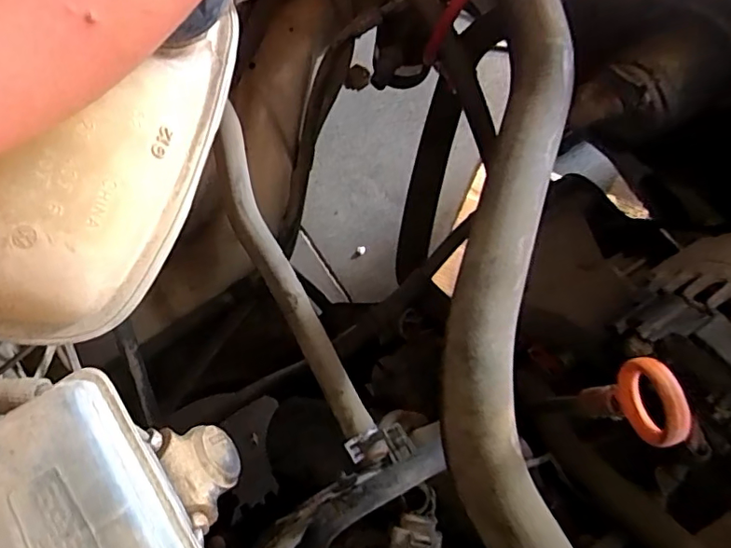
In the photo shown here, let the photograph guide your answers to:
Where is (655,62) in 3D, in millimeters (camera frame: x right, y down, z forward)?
(228, -169, 463)

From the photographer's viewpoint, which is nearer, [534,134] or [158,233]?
[158,233]

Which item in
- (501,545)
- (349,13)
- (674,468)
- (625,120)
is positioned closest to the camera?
(501,545)

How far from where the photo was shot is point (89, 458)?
170 millimetres

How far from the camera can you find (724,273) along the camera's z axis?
39.4 cm

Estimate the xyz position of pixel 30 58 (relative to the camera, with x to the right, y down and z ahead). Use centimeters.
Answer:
(-10.4, -6.7, 15.4)

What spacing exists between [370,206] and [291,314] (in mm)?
744

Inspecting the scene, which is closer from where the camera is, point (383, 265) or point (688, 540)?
point (688, 540)

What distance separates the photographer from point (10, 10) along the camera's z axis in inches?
5.68

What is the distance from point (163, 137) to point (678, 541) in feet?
1.304

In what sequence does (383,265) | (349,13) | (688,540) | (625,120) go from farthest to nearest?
(383,265), (349,13), (625,120), (688,540)

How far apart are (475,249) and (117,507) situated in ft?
0.828

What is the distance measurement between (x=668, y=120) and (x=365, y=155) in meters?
0.710

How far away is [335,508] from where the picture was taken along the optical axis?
0.349 meters

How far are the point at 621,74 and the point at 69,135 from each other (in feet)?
1.372

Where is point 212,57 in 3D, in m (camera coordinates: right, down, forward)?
(-0.077, -0.108, 0.260)

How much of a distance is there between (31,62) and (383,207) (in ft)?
3.161

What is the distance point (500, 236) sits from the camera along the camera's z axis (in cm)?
34.8

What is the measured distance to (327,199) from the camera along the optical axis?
43.26 inches

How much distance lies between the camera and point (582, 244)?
0.579 meters

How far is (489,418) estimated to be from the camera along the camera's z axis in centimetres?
30.6

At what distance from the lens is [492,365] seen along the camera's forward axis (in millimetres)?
313

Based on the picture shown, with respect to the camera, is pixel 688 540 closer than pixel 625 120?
Yes
